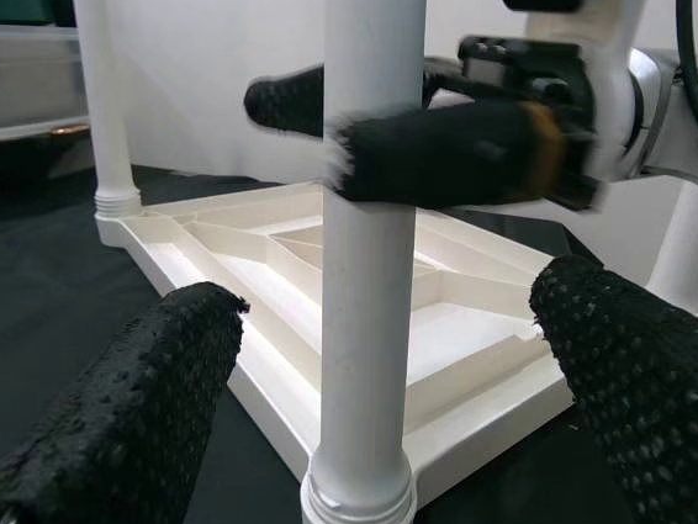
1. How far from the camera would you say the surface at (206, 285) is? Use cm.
Roughly 9.5 centimetres.
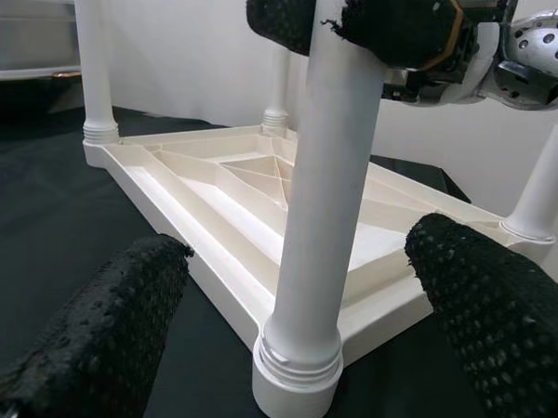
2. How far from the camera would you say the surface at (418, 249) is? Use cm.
Roughly 9.4 centimetres.
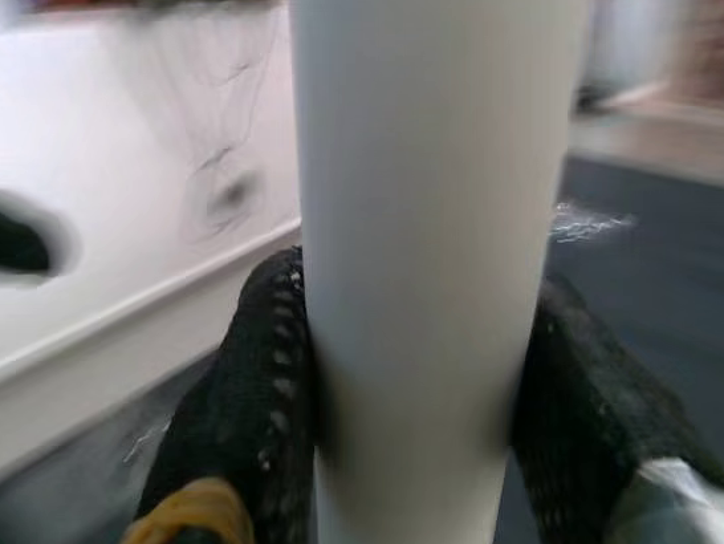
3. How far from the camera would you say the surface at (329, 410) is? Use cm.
Roughly 7.6 centimetres.
